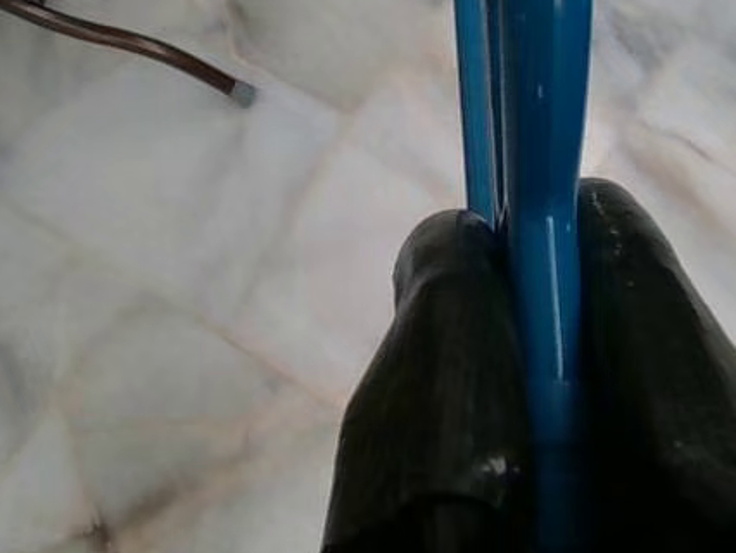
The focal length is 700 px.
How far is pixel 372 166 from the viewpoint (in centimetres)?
77.5

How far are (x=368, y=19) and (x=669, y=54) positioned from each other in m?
0.369

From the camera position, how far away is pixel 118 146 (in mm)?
819

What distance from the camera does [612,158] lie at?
2.518 ft

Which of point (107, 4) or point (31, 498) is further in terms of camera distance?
point (107, 4)

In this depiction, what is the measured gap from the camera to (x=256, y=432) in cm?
67.6

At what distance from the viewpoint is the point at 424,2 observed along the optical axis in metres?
0.858

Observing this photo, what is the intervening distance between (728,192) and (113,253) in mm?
676

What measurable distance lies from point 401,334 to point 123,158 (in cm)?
80.9

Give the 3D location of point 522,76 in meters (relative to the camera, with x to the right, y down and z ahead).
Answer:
(0.014, -0.018, 0.062)

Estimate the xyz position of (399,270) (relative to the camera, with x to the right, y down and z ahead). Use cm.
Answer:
(0.4, -0.1, 8.4)

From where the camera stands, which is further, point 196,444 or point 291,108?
point 291,108

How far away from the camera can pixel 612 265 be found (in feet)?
0.226

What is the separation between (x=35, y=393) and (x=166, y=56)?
36.9 cm

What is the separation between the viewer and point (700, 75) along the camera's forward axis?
80.1 centimetres

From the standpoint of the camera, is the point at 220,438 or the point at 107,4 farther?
the point at 107,4

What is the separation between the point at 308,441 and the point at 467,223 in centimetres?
61.5

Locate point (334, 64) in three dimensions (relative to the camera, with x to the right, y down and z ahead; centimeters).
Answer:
(-3.9, -25.3, 83.1)

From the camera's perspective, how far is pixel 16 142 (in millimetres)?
840

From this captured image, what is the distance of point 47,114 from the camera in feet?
2.782

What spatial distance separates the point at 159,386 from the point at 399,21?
1.670 feet
